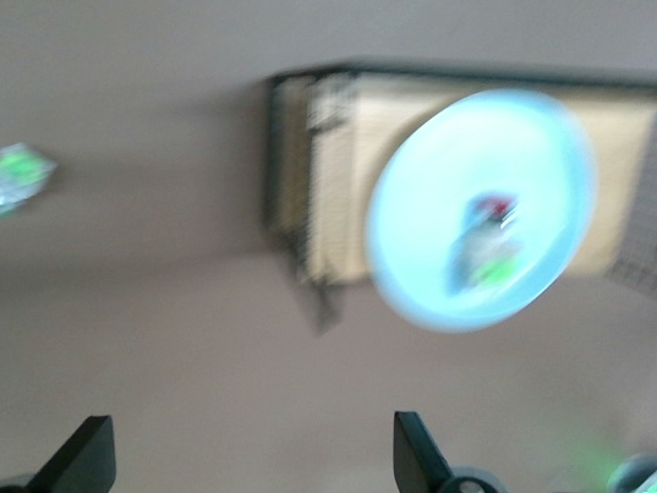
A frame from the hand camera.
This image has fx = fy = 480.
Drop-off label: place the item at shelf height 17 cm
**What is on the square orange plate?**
The plate is actually round and light blue, and it holds a small blurry object with red and green parts.

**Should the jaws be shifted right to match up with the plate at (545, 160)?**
Yes.

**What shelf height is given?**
The shelf height given is 17 cm.

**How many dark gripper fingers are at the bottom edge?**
There are two dark gripper fingers at the bottom edge.

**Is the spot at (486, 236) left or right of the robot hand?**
right

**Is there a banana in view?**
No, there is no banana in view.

